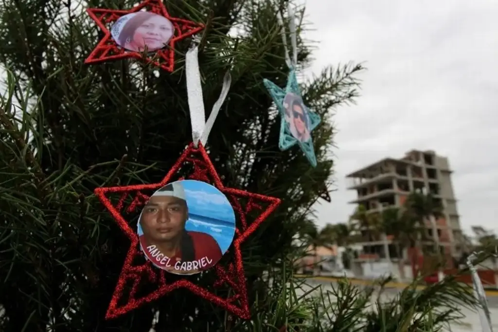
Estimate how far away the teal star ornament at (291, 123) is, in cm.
47.7
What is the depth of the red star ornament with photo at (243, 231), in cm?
34.5
